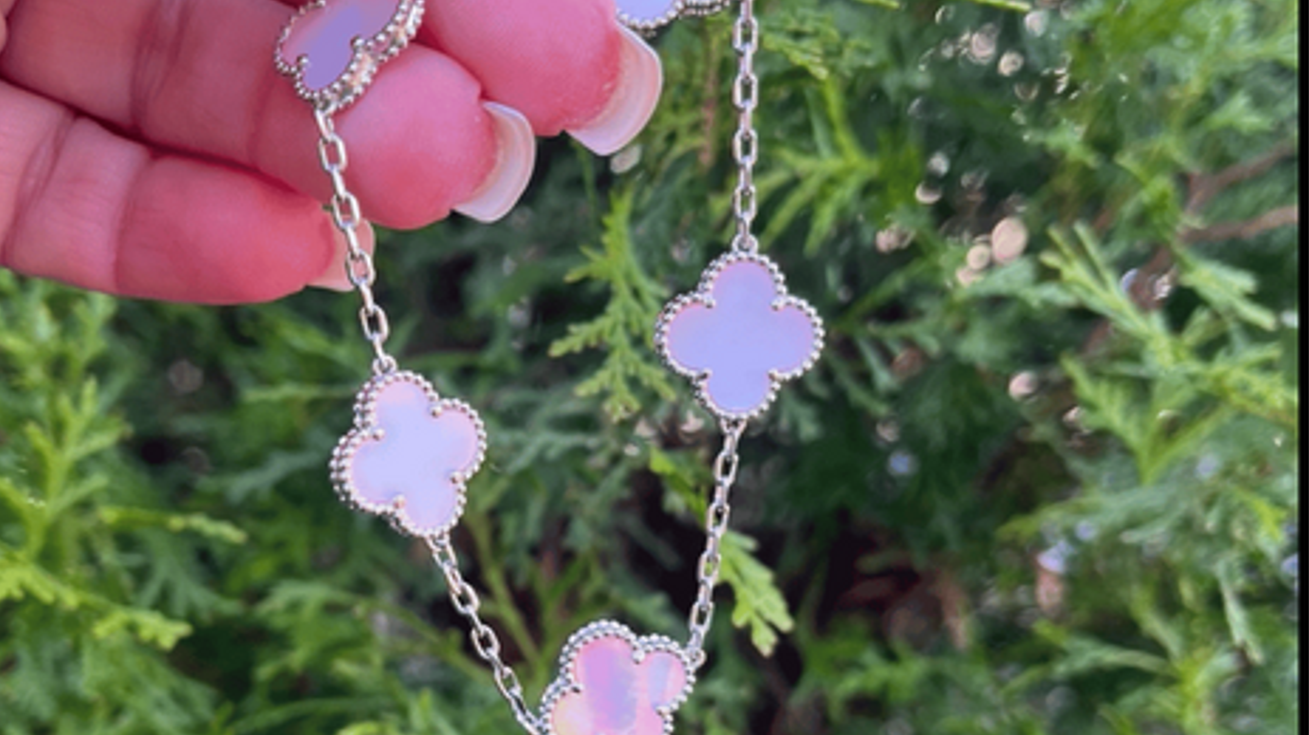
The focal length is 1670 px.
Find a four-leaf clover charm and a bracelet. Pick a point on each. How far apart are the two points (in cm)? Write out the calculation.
Four-leaf clover charm: pixel (739, 334), depth ≈ 15.1 cm
Bracelet: pixel (691, 329), depth ≈ 15.1 cm
Difference across the image ≈ 0.4 cm
Depth difference = 15.1 - 15.1 = 0.0 cm
Total distance = √(difference across the image² + depth difference²) = √(0.4² + 0.0²) = 0.4 cm
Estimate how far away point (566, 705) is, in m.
0.150
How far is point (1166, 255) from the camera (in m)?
0.184
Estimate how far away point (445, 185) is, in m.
0.145
